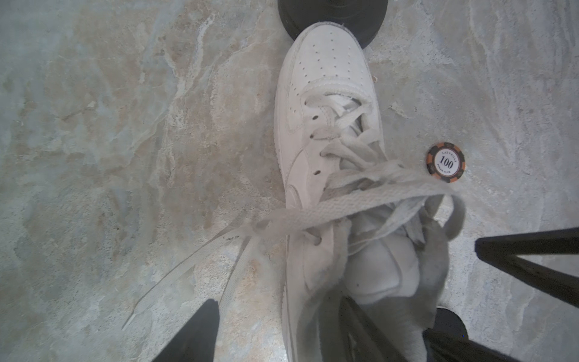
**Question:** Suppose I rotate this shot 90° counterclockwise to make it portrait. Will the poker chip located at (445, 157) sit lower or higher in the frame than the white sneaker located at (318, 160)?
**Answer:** higher

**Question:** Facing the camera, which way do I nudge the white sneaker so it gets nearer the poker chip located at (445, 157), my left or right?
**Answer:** left

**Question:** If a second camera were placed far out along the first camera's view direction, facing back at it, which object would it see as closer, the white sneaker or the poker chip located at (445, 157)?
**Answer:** the poker chip

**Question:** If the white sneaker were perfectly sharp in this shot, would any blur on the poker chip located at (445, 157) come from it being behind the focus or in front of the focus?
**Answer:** behind the focus

